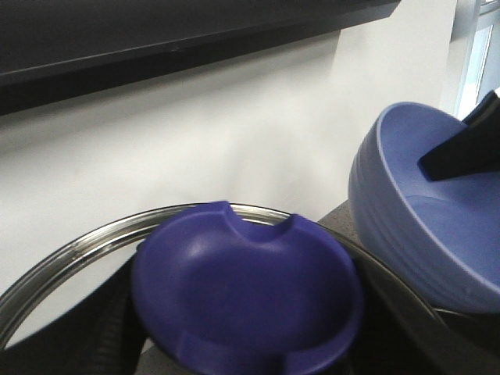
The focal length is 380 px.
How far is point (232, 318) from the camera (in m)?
0.088
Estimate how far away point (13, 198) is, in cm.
27.8
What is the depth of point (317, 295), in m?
0.093
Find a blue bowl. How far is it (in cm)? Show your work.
Pixel: (240, 297)
Edges: (132, 288), (360, 288)
Apparent size = 360 - 132 = 228 px
Actual size ≈ 5.2 cm
Depth = focal length · actual size / apparent size = 380 · 5.2 / 228 = 8.7 cm
